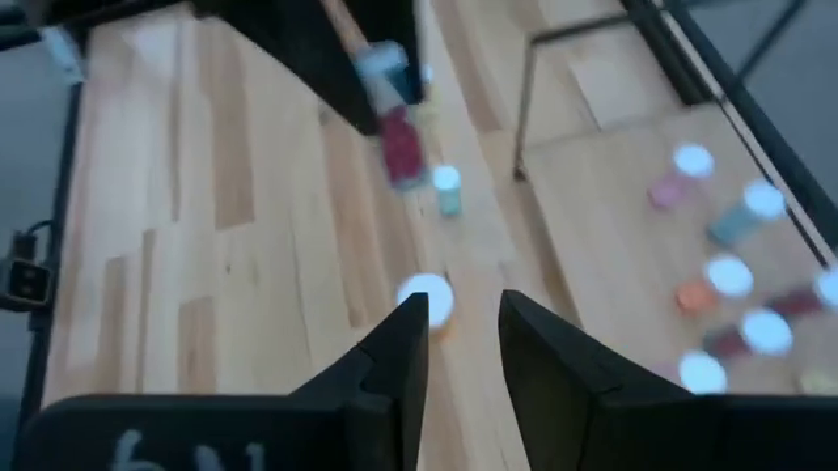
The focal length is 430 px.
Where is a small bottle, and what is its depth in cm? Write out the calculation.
Pixel: (761, 208)
Edges: (709, 233), (780, 191)
Apparent size = √((780 - 709)² + (233 - 191)²) = 82 px
Real size ≈ 6.2 cm
Depth = focal length · real size / apparent size = 430 · 6.2 / 82 = 32.5 cm
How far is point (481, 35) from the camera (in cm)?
53.7
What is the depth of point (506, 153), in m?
0.466
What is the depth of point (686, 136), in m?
0.396
